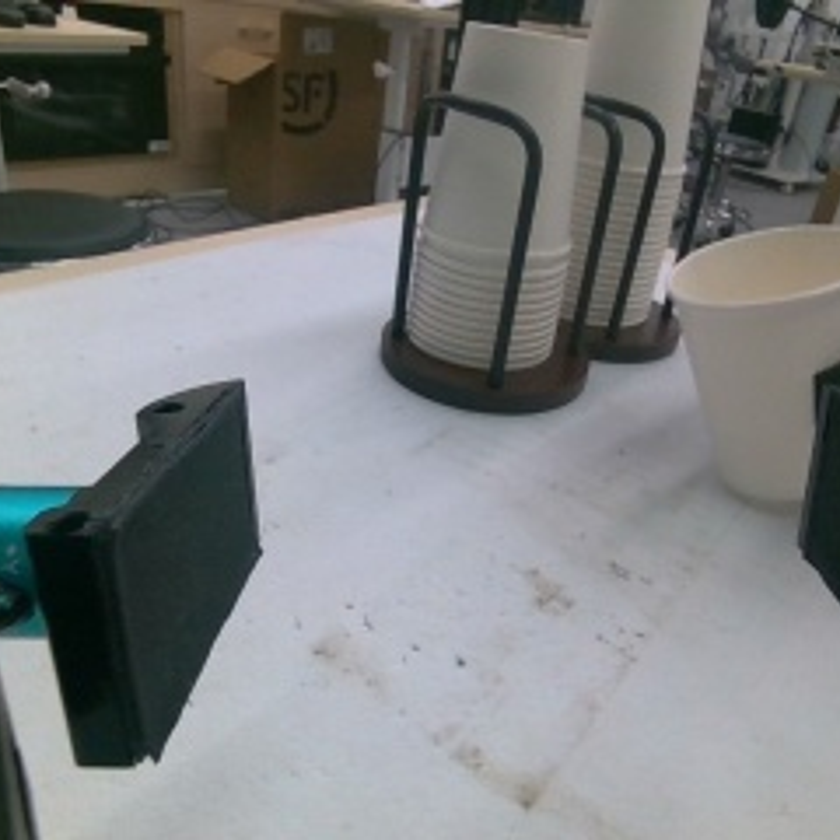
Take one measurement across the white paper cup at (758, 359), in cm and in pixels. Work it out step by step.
Actual size: about 11.2 cm
Edge pixels: (728, 487), (790, 228)
Size in the image = sqrt((790 - 728)^2 + (487 - 228)^2) = 266 px
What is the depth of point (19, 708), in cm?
19.0
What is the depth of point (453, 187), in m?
0.338
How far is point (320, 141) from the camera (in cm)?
262.0
